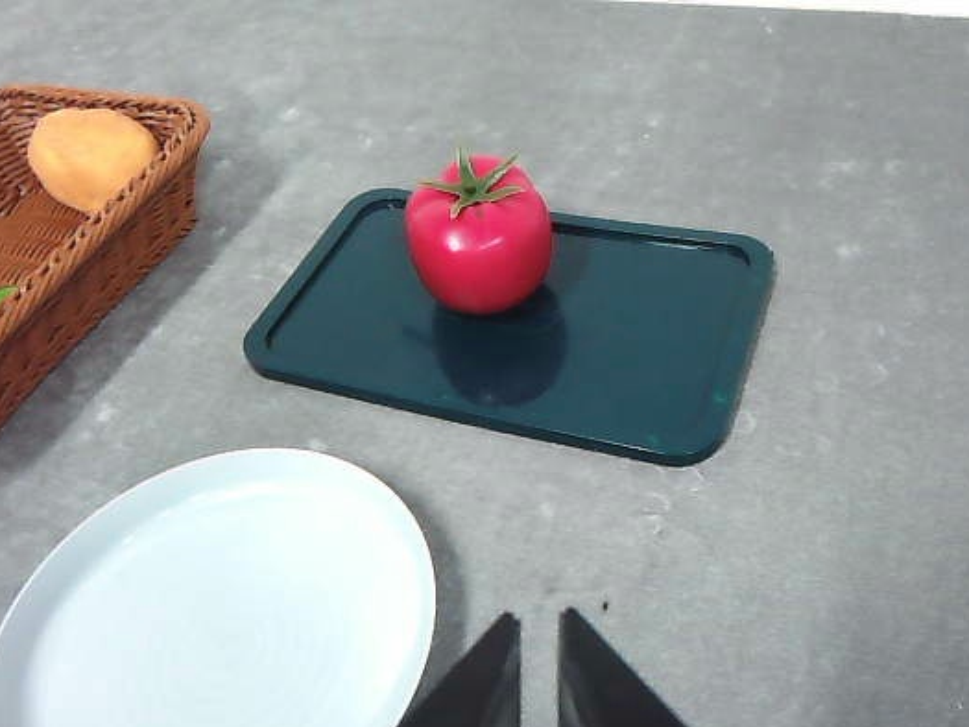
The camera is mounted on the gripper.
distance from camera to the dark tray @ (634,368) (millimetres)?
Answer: 420
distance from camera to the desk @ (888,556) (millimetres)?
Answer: 346
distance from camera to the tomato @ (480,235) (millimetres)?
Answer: 412
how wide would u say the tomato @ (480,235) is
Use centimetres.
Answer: 7.5
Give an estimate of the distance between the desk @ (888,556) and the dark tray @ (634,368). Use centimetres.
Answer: 14.8
